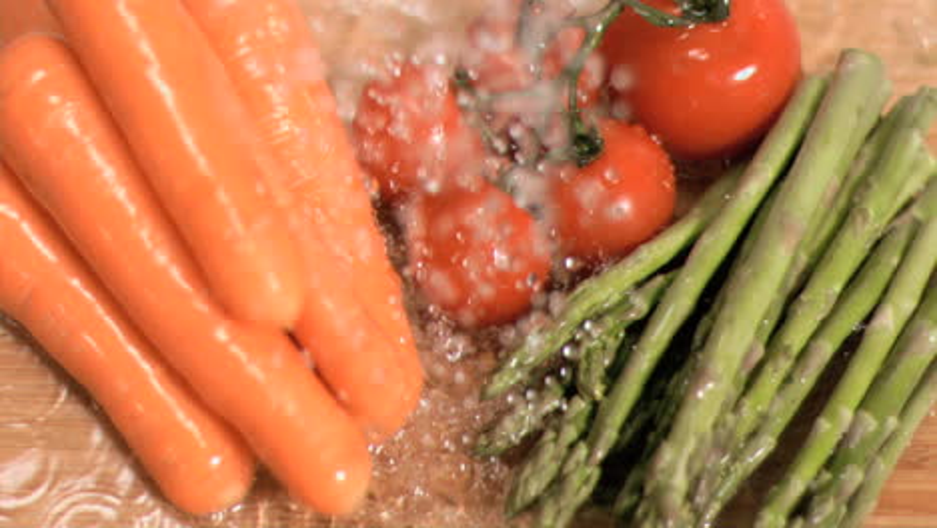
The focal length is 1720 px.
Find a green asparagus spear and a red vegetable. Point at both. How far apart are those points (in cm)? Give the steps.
Green asparagus spear: pixel (705, 265), depth ≈ 45.6 cm
Red vegetable: pixel (477, 255), depth ≈ 46.3 cm
Offset across the image ≈ 6.1 cm
Depth offset = 46.3 - 45.6 = 0.7 cm
Straight-line distance = sqrt(offset across the image^2 + depth offset^2) = sqrt(6.1^2 + 0.7^2) = 6.1 cm
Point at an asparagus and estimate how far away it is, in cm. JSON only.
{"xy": [769, 263], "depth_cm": 45.0}
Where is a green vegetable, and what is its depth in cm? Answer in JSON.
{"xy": [607, 291], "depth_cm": 45.8}
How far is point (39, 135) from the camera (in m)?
0.423
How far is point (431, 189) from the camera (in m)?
0.480
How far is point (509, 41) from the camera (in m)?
0.494
